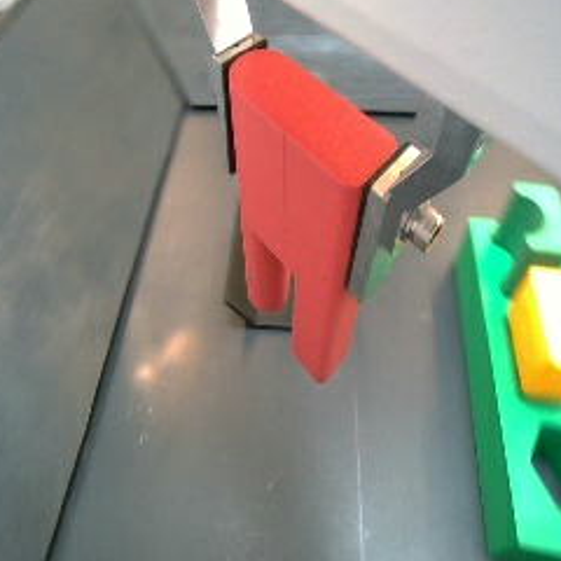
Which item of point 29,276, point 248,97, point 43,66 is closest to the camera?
point 248,97

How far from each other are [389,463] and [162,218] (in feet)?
1.099

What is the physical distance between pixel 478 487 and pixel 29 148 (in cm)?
49.2

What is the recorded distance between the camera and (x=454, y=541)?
289 millimetres

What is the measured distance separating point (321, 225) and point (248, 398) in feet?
0.814

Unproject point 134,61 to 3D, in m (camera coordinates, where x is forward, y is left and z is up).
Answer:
(0.521, 0.210, 0.236)

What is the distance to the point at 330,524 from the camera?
0.297m

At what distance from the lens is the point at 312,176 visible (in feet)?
0.389

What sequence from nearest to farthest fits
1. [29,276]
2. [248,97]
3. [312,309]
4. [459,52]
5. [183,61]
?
1. [459,52]
2. [248,97]
3. [312,309]
4. [29,276]
5. [183,61]

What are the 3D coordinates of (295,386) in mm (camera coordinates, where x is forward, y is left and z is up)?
(354, -15, -77)

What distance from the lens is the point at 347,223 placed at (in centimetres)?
11.8

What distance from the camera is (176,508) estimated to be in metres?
0.306

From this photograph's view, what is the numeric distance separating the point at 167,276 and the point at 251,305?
0.110 m

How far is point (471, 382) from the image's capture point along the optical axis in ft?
1.121

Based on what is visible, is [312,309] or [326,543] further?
[326,543]

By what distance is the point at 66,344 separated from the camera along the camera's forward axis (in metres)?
0.341

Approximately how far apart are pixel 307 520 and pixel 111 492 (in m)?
0.170

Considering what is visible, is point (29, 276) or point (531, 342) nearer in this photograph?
point (531, 342)

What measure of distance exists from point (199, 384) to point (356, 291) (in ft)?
0.842

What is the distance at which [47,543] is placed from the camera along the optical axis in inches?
11.26

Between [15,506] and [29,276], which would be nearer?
[15,506]

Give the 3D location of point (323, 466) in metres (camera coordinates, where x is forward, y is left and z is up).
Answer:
(0.319, -0.038, -0.122)

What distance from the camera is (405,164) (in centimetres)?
10.6
